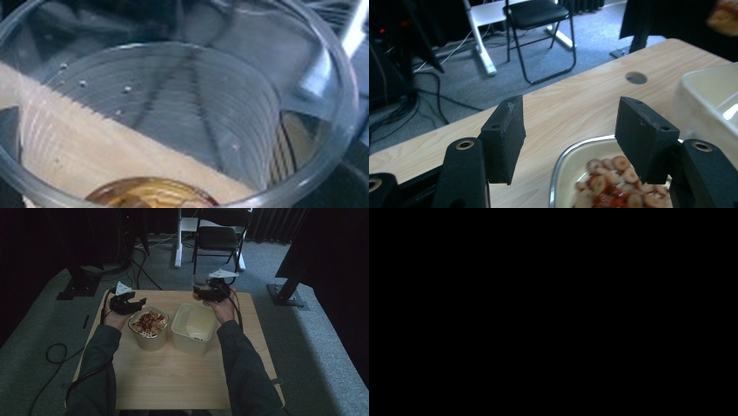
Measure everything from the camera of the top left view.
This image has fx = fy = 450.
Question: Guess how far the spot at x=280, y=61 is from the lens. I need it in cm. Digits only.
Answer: 9.9

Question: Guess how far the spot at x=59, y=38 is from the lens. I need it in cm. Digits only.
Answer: 10.0

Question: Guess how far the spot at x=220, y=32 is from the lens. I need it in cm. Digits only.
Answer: 11.1

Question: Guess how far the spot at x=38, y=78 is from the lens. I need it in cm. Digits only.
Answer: 9.7

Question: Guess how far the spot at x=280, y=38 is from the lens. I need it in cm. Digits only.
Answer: 9.7

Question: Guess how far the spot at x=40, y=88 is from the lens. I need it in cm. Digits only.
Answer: 9.9

